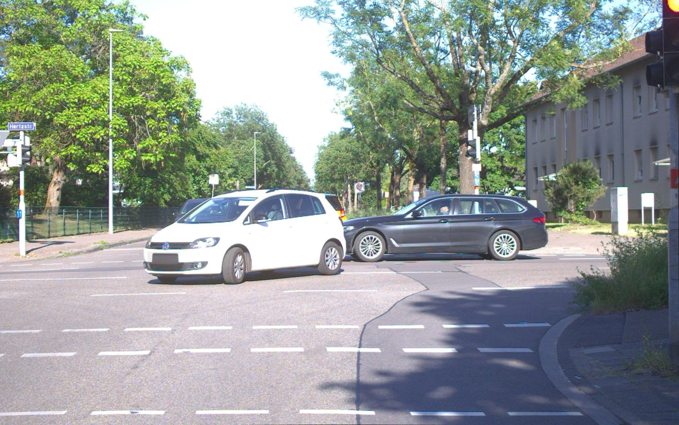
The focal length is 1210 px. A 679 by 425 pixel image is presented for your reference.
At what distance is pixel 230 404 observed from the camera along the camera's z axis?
343 inches

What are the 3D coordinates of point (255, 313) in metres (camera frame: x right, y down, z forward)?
(-1.02, 1.30, 15.13)

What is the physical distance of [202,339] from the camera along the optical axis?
12423 mm

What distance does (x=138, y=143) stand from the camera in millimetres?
54648

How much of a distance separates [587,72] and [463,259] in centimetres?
1620

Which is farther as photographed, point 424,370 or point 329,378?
point 424,370

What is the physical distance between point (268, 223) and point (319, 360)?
983 centimetres

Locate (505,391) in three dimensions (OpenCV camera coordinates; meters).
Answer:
(1.29, 1.39, 9.26)

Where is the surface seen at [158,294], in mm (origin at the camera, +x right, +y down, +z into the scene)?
(-2727, 1305, 18477)

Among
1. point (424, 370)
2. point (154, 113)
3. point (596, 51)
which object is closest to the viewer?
point (424, 370)

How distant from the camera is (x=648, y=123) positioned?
52.8m

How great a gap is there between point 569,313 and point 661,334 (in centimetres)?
278

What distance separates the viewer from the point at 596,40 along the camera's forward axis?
1634 inches

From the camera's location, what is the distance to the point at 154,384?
951 cm

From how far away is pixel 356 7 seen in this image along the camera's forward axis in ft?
128

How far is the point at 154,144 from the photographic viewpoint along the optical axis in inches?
2085

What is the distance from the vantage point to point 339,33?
37443 millimetres

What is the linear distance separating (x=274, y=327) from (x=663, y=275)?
4.72 metres

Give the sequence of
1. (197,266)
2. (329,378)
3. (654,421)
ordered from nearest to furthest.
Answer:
(654,421) < (329,378) < (197,266)

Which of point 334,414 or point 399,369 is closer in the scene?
point 334,414

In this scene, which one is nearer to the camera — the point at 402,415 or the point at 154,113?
the point at 402,415

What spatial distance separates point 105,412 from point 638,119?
4851 centimetres

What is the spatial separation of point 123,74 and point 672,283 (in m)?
40.5
